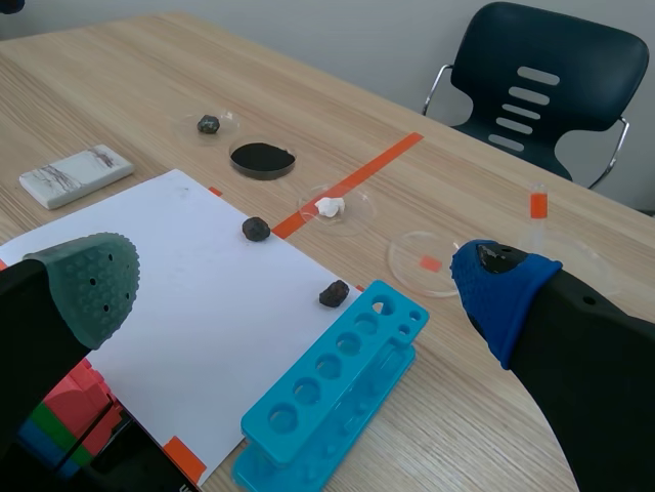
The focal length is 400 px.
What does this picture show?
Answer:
Two robot gripper fingers reach over a wooden table holding a large white sheet, a blue rack with holes, dark rock-like lumps and several clear shallow dishes.
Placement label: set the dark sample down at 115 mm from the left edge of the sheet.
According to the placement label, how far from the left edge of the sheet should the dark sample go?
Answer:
The label says it should go 115 mm from the left edge.
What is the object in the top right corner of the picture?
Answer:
It is a dark chair with slots in its backrest and metal armrests.
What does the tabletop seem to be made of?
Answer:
It seems to be made of light-coloured wood or a wood-look laminate.
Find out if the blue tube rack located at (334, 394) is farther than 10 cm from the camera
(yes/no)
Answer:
yes
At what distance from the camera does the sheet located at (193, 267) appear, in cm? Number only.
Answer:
39.7
